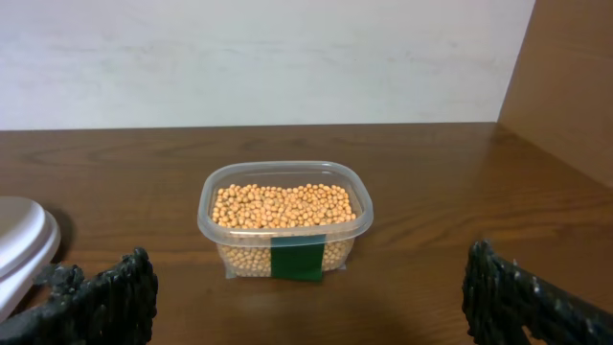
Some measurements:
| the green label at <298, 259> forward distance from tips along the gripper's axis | 0.148 m. |
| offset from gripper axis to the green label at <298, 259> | Left 0.005 m, then down 0.116 m. |
